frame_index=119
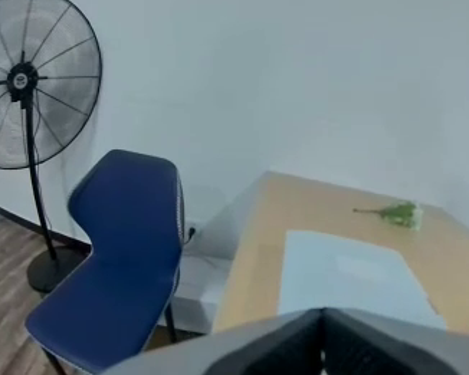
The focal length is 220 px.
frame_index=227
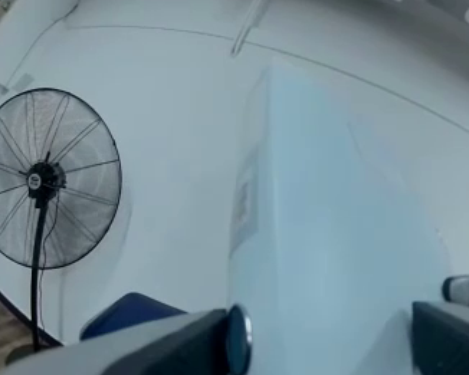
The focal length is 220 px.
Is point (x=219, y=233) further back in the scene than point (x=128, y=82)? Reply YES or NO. NO
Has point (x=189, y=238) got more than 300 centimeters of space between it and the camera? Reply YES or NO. NO
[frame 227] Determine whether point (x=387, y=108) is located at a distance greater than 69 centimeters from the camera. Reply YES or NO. YES
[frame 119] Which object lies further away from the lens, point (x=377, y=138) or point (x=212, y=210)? Point (x=212, y=210)
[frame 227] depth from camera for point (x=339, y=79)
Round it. Approximately 139 centimeters
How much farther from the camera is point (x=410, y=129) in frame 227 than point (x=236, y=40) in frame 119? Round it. 20 centimeters
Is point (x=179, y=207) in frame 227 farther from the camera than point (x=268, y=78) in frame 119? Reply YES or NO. YES
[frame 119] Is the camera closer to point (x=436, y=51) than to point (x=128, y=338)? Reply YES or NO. NO
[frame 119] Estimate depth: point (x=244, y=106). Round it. Approximately 112 centimeters
